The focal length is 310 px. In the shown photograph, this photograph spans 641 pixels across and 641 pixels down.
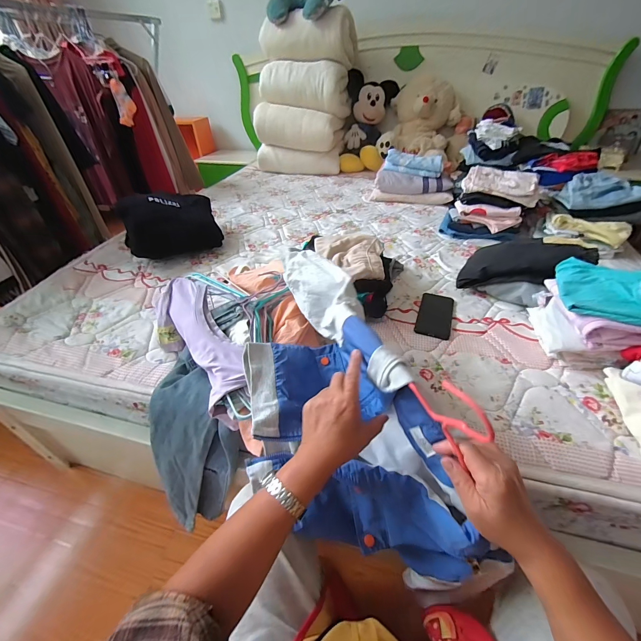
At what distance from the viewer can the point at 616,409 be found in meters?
0.560

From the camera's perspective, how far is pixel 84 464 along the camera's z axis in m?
0.800

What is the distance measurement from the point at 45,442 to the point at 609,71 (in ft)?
9.884

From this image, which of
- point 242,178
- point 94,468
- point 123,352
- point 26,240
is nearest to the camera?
point 123,352

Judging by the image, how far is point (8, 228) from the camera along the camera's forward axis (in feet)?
2.862

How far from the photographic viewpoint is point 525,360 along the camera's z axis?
646 mm

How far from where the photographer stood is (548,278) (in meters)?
0.702

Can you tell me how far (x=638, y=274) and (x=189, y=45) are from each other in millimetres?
2415

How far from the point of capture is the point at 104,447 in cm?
81.6

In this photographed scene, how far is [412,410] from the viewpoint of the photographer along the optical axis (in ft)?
1.327

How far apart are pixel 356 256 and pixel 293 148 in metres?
1.154

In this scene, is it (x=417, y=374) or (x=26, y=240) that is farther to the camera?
(x=26, y=240)

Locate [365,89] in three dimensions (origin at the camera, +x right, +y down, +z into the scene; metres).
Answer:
(0.250, -1.282, 1.699)

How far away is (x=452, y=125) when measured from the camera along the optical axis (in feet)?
5.802

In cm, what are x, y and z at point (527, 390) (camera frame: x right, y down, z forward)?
(39.7, 13.5, 58.8)

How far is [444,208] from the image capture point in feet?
4.341

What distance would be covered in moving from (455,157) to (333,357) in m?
1.839

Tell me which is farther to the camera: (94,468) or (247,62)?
(247,62)

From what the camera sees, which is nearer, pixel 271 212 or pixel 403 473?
pixel 403 473

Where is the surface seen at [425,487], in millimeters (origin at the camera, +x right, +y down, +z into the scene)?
(143, 226, 415)

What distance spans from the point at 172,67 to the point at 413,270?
2069 millimetres

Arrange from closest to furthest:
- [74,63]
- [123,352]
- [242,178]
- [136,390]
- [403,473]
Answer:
[403,473] → [136,390] → [123,352] → [74,63] → [242,178]

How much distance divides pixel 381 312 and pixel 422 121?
60.39 inches
